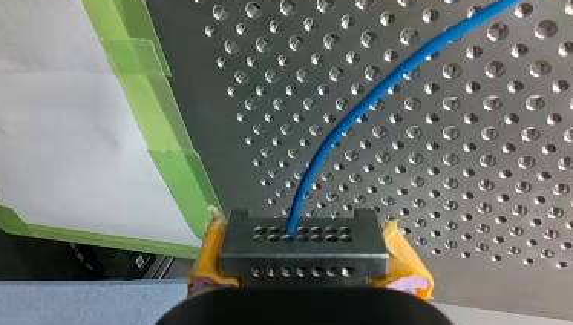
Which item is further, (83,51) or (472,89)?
(83,51)

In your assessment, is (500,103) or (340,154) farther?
(340,154)

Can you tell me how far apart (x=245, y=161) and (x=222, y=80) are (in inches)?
2.71

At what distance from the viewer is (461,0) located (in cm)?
21.3

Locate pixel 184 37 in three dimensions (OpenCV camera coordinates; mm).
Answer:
(-60, -74, 277)

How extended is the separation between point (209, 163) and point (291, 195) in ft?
0.221

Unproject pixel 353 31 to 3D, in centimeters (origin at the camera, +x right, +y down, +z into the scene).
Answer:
(3.4, -6.8, 24.0)

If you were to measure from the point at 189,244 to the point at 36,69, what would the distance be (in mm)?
201

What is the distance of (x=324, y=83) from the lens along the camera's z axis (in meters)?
0.268

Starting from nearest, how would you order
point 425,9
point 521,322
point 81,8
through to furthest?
point 425,9 < point 81,8 < point 521,322

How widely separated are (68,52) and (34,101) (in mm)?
81

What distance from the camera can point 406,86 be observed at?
252 mm

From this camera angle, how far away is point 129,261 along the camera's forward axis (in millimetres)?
974

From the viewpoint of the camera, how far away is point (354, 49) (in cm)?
24.7

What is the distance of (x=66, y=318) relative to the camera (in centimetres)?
50.6

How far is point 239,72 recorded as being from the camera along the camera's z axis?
282 millimetres

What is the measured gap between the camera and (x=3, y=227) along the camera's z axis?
1.842 ft
